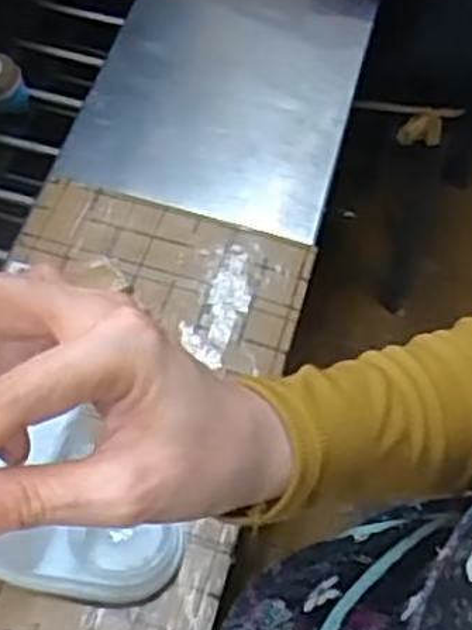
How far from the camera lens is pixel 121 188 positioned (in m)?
0.77

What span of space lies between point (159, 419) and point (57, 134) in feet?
2.37

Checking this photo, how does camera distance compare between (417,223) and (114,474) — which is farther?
(417,223)

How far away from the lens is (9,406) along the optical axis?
246 millimetres

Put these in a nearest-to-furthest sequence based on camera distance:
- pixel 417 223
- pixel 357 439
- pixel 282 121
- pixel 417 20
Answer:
pixel 357 439 < pixel 282 121 < pixel 417 20 < pixel 417 223

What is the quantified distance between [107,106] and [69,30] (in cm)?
22.9

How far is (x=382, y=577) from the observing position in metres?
0.44

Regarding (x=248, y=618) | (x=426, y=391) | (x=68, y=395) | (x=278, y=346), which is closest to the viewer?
(x=68, y=395)

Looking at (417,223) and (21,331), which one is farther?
(417,223)

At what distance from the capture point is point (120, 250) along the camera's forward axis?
73.2 centimetres

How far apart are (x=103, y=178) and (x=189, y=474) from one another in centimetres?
53.4

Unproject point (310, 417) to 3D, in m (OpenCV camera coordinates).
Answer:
(0.026, 0.036, 0.317)

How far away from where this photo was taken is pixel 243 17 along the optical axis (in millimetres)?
946

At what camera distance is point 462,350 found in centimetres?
39.3

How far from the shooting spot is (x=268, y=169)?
0.80m

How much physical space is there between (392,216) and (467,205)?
21.8 cm

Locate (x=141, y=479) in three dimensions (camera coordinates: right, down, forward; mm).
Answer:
(-28, 49, 263)

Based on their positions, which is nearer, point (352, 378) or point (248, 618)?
point (352, 378)

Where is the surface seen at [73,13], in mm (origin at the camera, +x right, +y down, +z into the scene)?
(-182, -337, 1003)

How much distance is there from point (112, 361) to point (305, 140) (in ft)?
2.00

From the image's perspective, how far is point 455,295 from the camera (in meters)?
1.89

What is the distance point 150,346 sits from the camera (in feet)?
0.86

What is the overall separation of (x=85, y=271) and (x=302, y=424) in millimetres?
388
